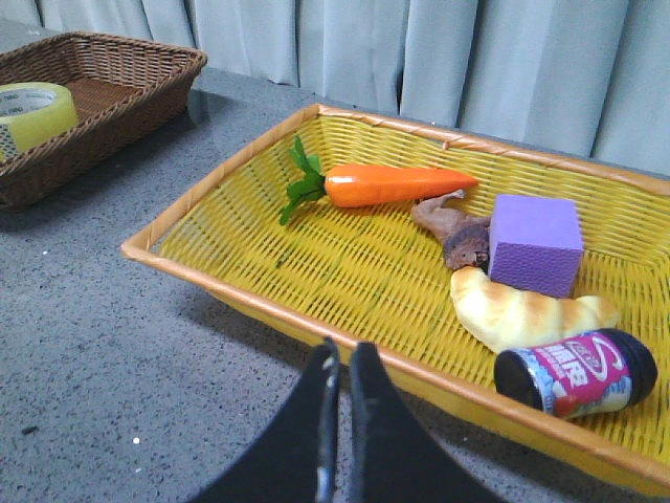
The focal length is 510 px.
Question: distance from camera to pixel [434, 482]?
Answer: About 6.5 cm.

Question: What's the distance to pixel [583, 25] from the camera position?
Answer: About 53.3 cm.

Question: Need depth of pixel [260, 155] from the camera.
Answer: About 47.0 cm.

